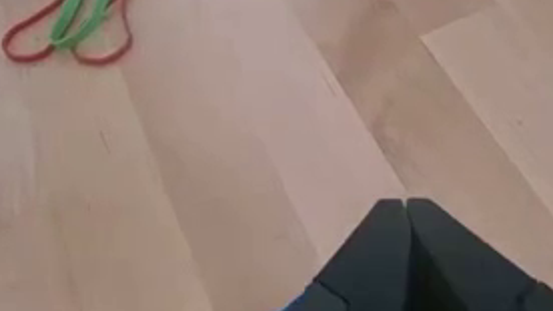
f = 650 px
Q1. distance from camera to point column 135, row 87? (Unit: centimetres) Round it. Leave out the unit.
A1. 32

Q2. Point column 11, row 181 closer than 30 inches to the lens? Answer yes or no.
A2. yes

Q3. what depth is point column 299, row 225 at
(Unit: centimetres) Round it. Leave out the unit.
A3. 27

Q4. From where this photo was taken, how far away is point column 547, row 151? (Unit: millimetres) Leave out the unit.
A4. 273

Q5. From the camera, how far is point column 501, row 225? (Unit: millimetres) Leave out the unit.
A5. 258

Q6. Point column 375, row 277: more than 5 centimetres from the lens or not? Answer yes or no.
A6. yes

